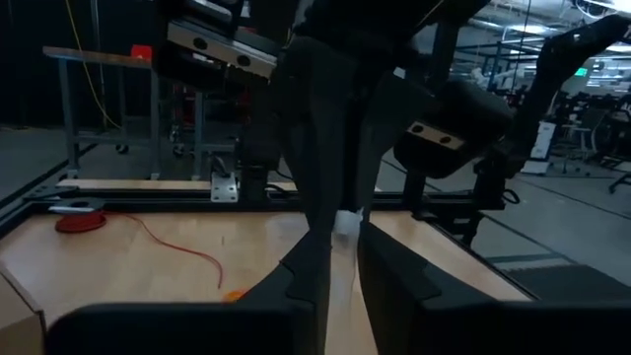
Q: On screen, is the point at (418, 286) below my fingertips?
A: yes
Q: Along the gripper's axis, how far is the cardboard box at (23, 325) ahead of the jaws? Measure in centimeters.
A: around 10.2 cm
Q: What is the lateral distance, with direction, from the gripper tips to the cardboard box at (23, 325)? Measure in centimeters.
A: 24.7 cm to the left
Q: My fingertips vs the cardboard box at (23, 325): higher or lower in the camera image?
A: higher
